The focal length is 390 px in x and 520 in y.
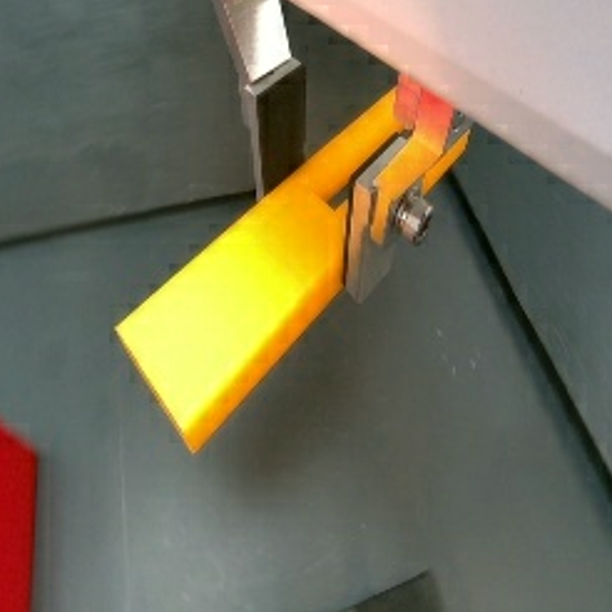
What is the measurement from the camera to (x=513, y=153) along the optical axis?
272 millimetres

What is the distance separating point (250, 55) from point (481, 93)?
0.087 metres

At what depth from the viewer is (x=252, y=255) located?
0.446 feet

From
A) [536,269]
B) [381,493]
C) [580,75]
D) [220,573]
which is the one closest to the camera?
[580,75]

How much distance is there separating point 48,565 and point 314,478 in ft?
0.431

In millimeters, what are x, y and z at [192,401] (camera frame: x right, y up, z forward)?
(-33, -21, 111)

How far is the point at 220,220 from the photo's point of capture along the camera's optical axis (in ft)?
0.906

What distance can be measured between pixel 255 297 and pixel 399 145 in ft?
0.189

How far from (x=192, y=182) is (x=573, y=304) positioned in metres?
0.250

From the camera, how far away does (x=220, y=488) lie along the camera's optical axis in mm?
201

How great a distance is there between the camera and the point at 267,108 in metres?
0.136

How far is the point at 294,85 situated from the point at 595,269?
0.657ft

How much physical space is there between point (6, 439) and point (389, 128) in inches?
8.17

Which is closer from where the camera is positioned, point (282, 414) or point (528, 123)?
point (528, 123)

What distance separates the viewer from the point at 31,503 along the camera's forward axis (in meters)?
0.187

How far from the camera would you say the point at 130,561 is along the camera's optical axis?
184mm

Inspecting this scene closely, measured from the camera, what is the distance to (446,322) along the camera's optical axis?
25.2cm

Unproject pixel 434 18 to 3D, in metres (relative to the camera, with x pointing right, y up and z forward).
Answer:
(0.022, 0.038, 0.067)

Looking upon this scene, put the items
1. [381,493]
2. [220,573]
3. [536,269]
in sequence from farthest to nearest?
[536,269]
[381,493]
[220,573]

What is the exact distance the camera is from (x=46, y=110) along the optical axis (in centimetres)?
24.0

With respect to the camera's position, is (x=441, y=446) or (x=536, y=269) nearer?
(x=441, y=446)

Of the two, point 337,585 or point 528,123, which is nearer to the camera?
point 528,123

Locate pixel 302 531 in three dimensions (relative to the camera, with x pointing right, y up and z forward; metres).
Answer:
(-0.002, -0.085, 0.195)
